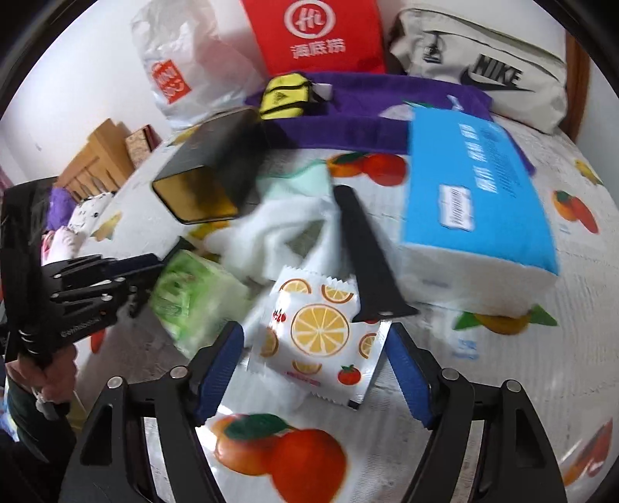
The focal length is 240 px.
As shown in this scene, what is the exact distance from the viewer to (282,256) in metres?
0.14

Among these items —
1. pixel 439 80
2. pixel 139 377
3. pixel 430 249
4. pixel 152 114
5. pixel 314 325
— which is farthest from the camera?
pixel 152 114

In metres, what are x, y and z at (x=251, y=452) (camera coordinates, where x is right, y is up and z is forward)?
(-0.036, -0.108, 0.100)

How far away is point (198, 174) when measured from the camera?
0.535 ft

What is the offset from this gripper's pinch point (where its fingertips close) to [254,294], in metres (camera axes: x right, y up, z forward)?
(-0.040, 0.016, 0.019)

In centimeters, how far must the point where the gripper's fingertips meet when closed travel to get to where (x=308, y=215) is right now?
6.8

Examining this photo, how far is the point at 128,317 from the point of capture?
0.557 ft

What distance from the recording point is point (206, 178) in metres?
0.17

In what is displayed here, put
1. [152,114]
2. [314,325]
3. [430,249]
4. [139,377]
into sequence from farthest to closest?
[152,114]
[139,377]
[314,325]
[430,249]

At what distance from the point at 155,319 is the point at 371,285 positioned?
0.561 feet

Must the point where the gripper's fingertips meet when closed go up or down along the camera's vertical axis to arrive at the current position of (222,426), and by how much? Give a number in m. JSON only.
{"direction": "down", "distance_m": 0.062}

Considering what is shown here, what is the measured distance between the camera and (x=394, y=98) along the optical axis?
0.945 feet

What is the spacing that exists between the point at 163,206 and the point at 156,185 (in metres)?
0.10

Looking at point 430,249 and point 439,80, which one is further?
point 439,80

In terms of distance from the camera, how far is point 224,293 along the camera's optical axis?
0.418 ft

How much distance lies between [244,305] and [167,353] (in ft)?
0.26

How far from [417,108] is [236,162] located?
16.5 cm

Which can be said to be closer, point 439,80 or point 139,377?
point 139,377

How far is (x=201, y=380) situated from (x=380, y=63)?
1.589ft

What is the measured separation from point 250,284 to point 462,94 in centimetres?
38.8

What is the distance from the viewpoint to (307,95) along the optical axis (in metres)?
0.25

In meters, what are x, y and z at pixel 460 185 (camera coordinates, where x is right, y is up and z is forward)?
(0.074, 0.039, 0.100)

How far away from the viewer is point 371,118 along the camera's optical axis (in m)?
0.20

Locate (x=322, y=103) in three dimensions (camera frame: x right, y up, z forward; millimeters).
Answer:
(10, 218, 273)

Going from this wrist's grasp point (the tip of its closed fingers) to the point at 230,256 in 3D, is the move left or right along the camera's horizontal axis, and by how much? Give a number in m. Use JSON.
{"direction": "left", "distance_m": 0.056}

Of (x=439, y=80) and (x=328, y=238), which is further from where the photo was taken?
(x=439, y=80)

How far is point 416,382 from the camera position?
7.2 cm
